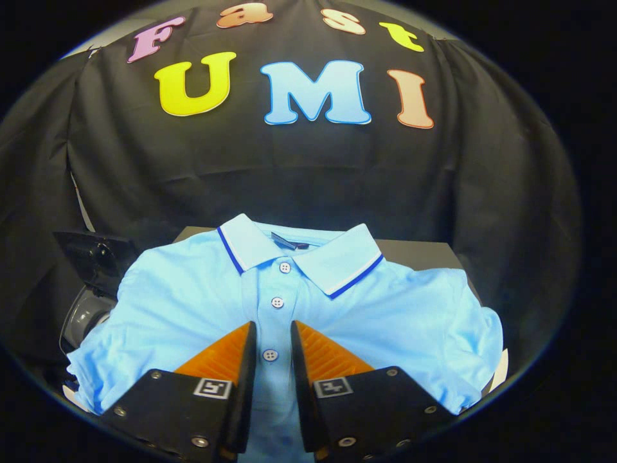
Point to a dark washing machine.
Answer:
(89, 283)

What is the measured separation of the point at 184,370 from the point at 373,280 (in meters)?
0.158

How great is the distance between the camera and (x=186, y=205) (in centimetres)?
73.5

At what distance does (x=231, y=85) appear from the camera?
52.8 cm

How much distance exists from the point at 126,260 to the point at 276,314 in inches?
12.18

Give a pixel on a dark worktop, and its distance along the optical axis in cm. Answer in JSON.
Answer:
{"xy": [420, 251], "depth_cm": 24.5}

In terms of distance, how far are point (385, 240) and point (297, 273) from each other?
0.144 meters

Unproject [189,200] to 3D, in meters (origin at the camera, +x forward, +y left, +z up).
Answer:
(0.730, 0.463, 0.145)

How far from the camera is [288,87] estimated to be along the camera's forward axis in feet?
1.797

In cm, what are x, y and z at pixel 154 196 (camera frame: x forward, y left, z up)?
(67.3, 61.1, 17.3)

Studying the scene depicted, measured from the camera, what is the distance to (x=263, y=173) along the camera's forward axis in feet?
2.380

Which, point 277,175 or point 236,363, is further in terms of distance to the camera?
point 277,175

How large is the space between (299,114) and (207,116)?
0.322 meters

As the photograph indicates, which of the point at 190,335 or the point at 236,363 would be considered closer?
the point at 236,363

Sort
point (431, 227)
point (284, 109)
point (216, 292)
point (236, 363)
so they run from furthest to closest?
point (431, 227) > point (284, 109) > point (216, 292) > point (236, 363)

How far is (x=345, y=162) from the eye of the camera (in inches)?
27.33

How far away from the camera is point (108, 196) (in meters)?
0.575

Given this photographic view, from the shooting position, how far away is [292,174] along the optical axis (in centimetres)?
72.9

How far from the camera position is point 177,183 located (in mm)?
678
